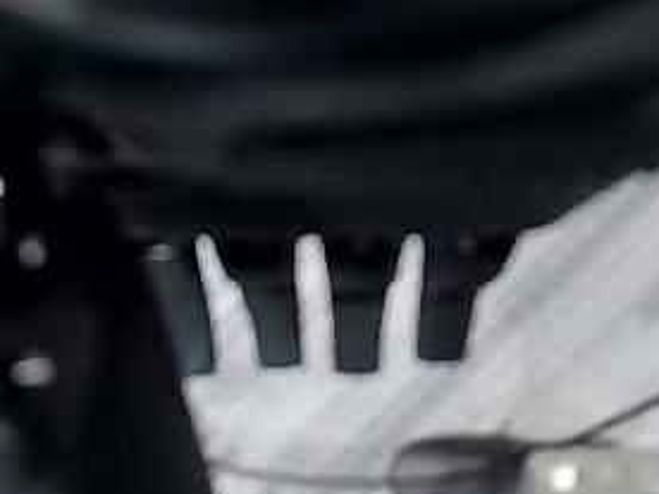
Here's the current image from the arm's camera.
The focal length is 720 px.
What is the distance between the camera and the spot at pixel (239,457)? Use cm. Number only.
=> 61.0
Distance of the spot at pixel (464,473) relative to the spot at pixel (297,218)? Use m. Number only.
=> 0.549
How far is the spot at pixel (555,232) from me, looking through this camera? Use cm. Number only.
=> 60.6
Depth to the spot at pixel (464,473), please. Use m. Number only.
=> 0.579
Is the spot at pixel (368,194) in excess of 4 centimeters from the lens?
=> Yes.
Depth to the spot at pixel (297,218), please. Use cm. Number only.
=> 7.8
